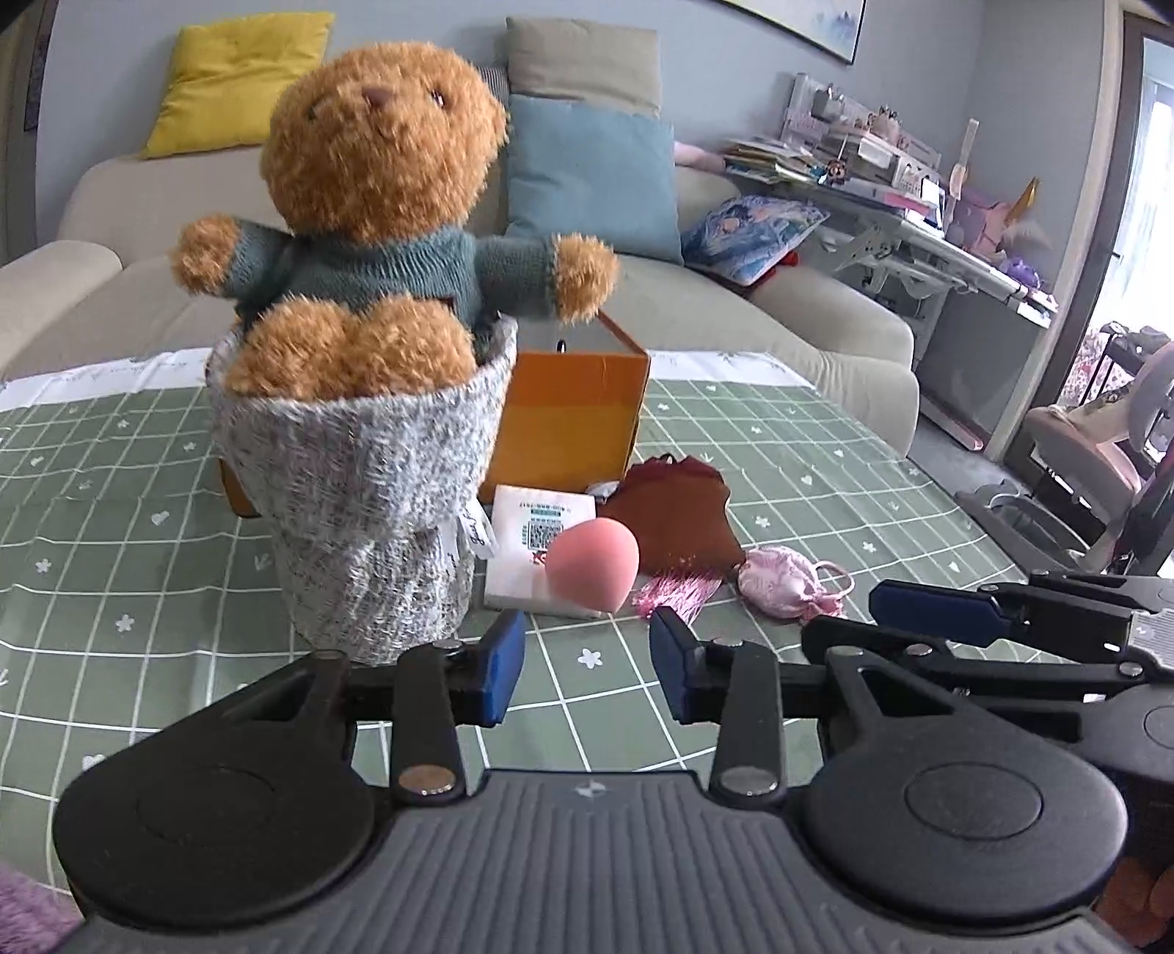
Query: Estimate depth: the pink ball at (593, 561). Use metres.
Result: about 0.29 m
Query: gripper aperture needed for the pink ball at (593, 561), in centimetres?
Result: about 5 cm
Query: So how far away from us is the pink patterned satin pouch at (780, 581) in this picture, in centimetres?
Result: about 34 cm
